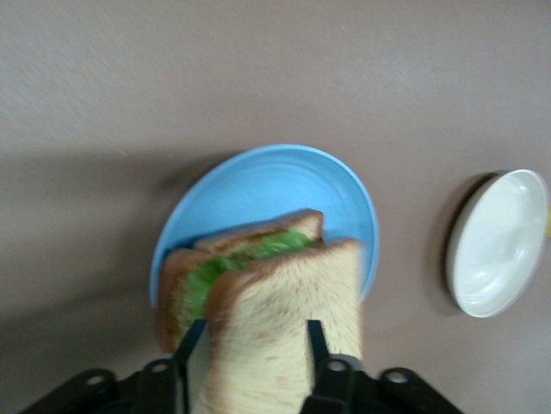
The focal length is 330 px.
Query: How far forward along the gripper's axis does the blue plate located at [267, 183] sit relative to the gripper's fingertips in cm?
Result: 11 centimetres
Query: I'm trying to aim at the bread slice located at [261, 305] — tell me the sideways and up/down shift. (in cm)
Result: 0 centimetres right, then 1 centimetre up
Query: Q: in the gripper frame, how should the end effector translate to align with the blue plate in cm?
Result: 0 centimetres right, then 7 centimetres up
